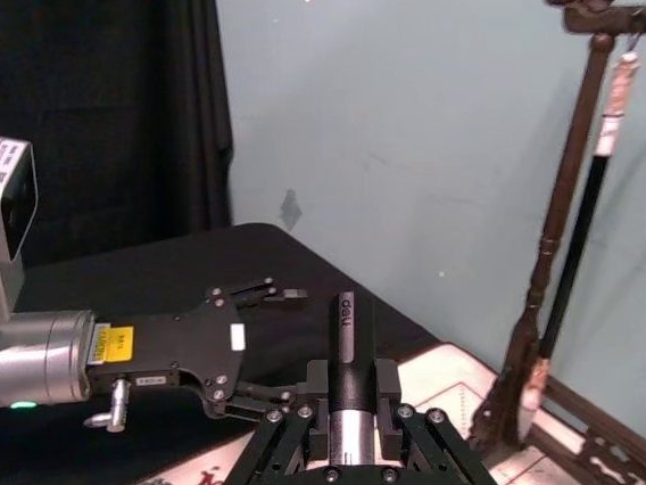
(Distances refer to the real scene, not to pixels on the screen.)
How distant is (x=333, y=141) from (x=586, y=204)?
0.427 meters

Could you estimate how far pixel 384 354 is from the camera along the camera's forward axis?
493mm

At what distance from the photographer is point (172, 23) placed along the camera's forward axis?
78.9cm

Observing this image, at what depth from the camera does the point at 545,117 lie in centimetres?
37.2

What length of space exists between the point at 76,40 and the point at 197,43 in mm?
196

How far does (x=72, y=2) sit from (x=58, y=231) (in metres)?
0.392

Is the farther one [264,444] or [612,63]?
[612,63]

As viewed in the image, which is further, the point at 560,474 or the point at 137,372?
the point at 560,474

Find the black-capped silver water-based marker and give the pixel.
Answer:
(352, 326)

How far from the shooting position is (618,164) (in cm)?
33.2

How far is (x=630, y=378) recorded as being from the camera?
358mm

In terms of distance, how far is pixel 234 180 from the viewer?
0.951 meters

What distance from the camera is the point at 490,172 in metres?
0.428

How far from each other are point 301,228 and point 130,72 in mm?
428

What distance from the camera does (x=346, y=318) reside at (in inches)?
6.65

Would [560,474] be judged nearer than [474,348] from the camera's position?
Yes

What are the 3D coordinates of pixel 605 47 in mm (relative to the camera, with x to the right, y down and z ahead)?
(152, -105, 233)

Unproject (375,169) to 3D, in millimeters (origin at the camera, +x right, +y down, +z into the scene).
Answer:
(67, -93, 566)
